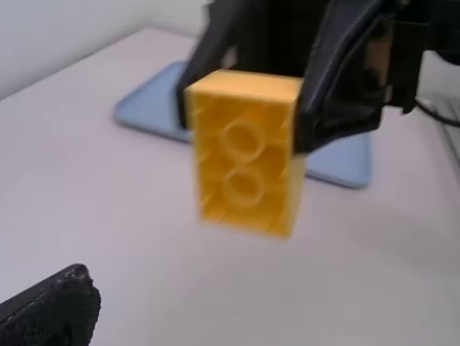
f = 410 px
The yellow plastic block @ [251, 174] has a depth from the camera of 115 mm.
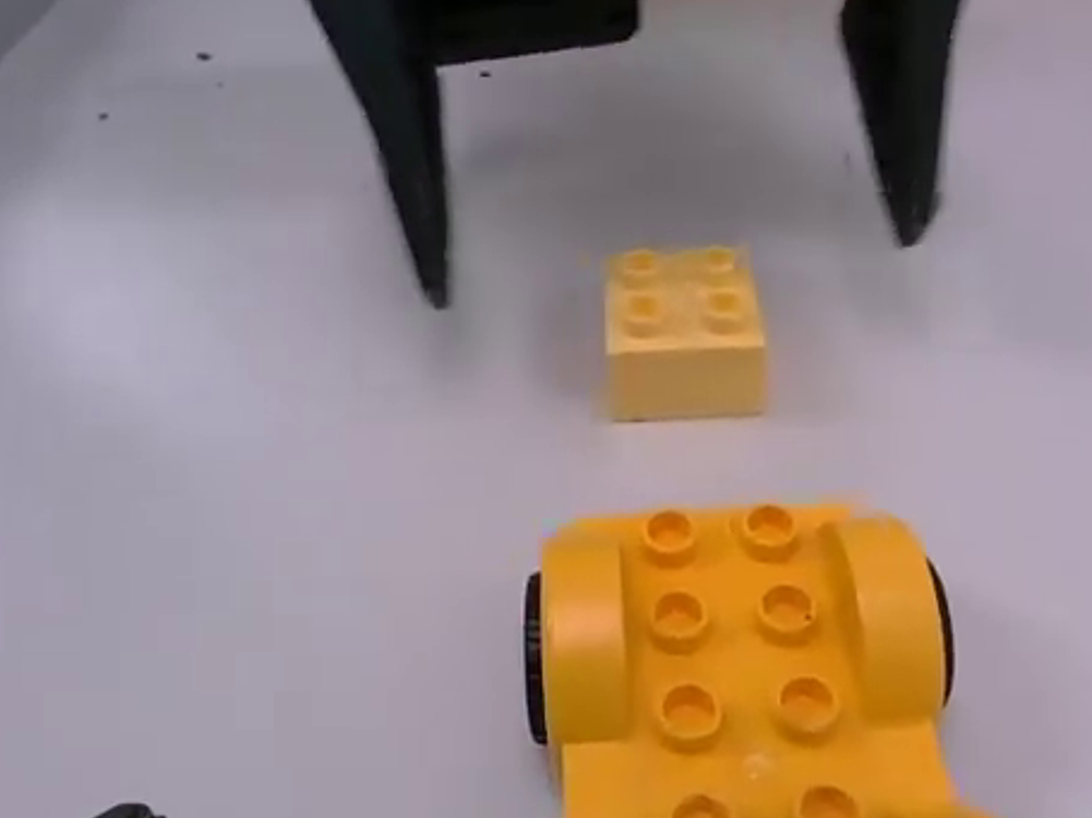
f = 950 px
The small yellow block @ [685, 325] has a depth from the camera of 190 mm.
